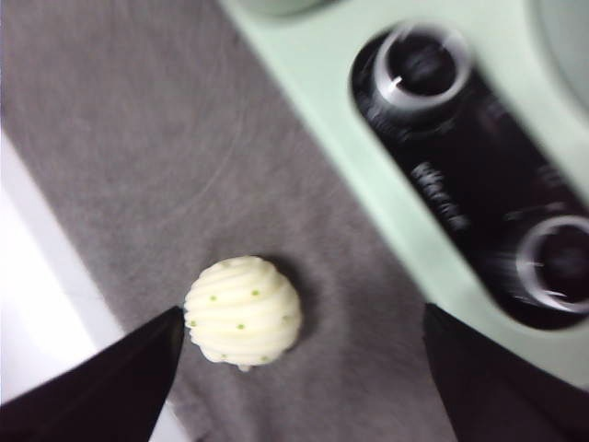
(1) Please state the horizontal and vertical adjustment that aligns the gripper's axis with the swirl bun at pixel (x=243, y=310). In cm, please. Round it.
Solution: left by 3 centimeters / down by 4 centimeters
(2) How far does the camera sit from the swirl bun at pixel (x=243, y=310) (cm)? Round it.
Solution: 19 centimeters
